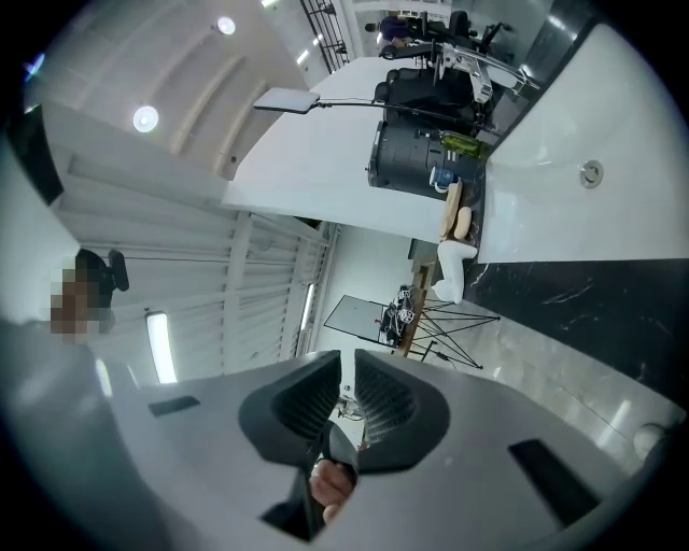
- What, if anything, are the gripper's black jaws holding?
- The black jaws do not appear to be holding any object.
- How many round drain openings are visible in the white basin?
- One drain opening
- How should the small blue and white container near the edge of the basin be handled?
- It should be grasped gently around its sides and kept upright in case it contains liquid.
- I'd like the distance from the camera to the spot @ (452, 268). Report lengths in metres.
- 0.4 meters
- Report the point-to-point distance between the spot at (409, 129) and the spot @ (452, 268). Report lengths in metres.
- 1.4 meters
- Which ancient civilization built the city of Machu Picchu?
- The Inca civilization
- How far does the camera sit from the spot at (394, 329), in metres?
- 1.3 meters
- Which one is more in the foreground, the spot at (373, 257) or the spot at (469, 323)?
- the spot at (469, 323)
